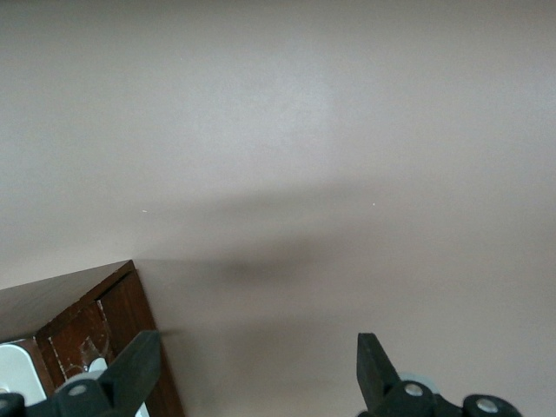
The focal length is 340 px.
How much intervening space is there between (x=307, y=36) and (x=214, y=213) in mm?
273

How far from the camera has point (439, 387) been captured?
0.56 m

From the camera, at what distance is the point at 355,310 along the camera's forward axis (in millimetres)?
527

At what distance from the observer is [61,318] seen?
327 mm

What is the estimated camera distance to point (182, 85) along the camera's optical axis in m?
0.45

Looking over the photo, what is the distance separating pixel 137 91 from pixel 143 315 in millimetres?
313

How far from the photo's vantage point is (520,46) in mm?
459

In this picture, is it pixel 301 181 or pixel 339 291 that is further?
pixel 339 291

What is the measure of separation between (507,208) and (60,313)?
1.949 ft

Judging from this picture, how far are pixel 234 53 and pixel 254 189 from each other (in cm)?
18.5

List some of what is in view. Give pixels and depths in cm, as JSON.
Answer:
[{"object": "handle", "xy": [17, 369], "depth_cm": 28.1}]

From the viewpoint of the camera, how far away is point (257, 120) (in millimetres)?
465

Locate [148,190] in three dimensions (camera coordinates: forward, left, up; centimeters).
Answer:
(47.8, 18.8, 3.2)

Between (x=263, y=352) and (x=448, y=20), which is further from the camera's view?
(x=263, y=352)

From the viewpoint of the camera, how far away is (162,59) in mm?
444

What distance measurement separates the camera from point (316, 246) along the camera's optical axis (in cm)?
50.4

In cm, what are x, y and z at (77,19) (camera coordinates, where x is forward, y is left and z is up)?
(43.1, 26.2, 25.0)

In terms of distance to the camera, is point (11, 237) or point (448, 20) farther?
point (11, 237)
